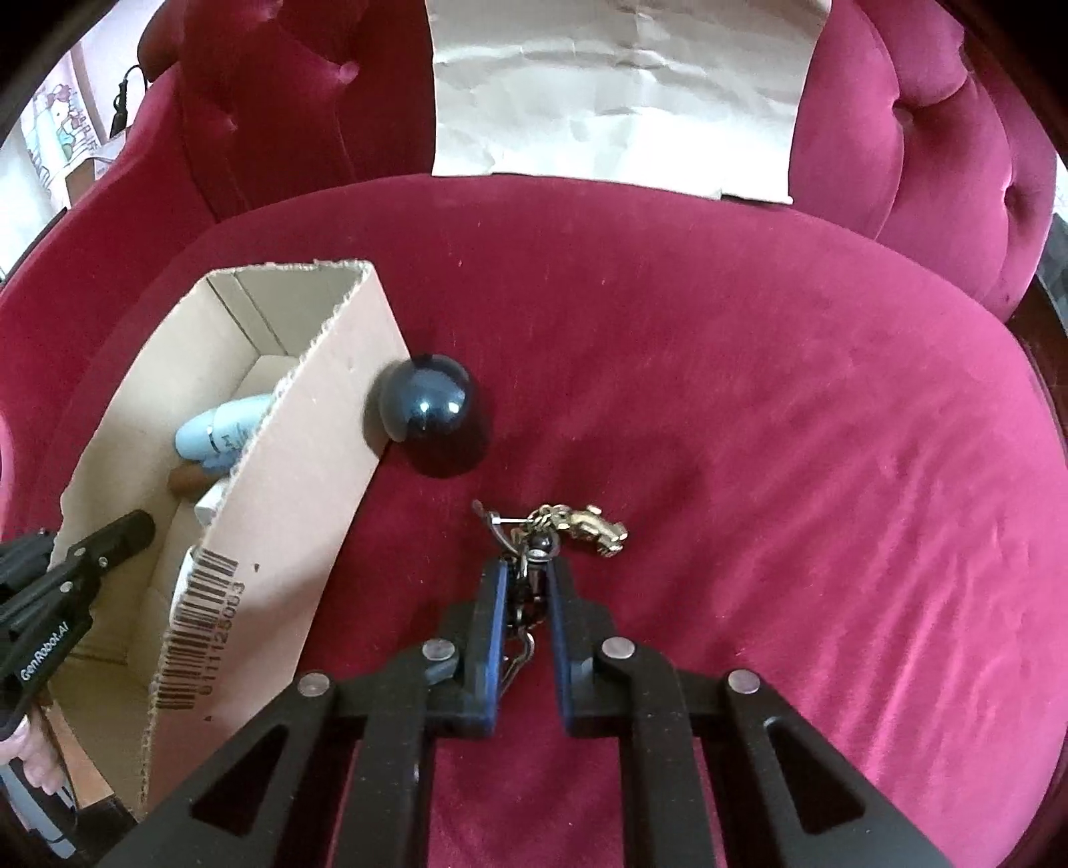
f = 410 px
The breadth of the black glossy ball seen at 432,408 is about 3.6cm.
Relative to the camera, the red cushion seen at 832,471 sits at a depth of 14.7cm.
